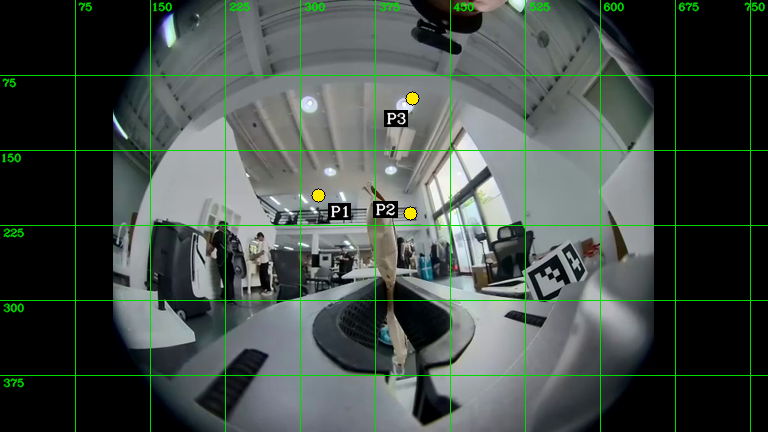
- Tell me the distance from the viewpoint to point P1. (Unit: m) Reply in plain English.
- That's 5.8 metres.
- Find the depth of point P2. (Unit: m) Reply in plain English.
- The depth is 6.6 metres.
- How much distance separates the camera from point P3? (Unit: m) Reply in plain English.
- About 3.3 metres from the camera.
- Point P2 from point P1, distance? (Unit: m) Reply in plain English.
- Around 4.7 metres, point to point.
